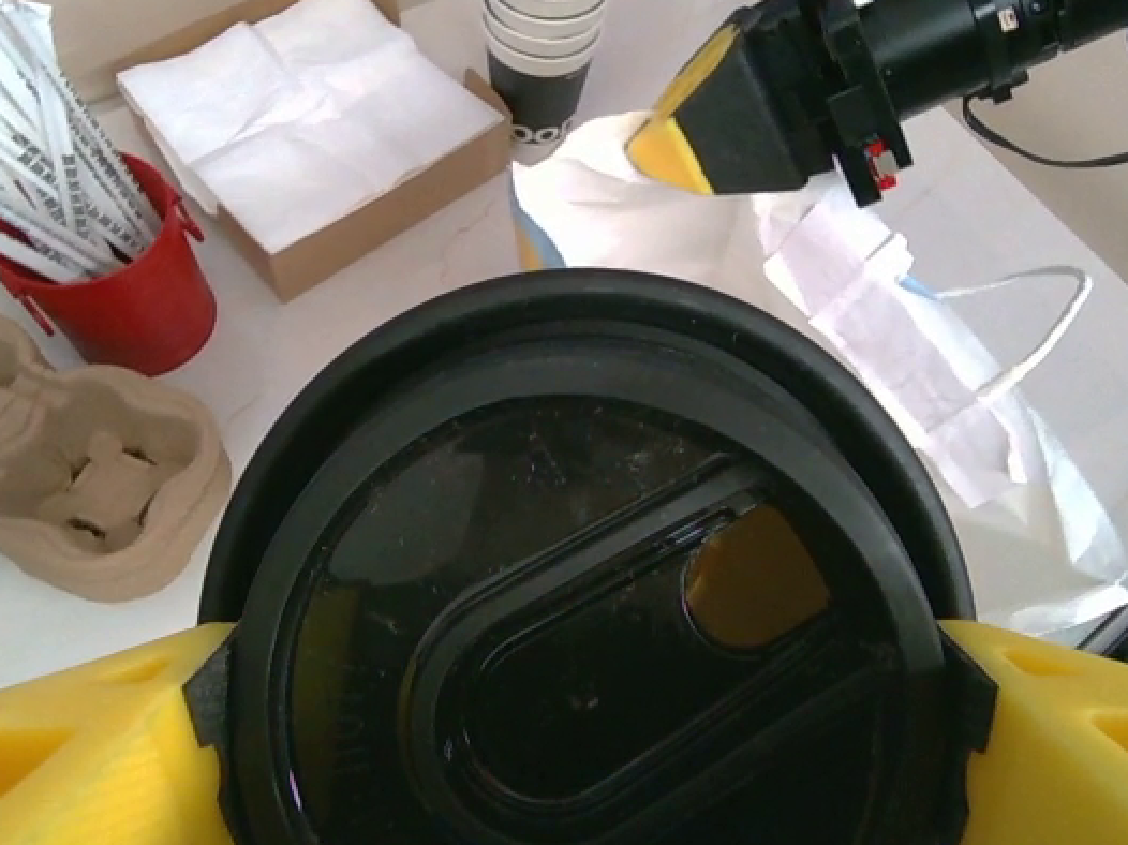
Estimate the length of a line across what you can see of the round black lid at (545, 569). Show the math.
True size ≈ 8.2 cm
Edges: (211, 568), (961, 571)
Size in the image = √((961 − 211)² + (571 − 568)²) = 750 px
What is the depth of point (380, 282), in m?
0.604
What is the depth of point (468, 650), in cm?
8.3
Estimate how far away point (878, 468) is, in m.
0.094
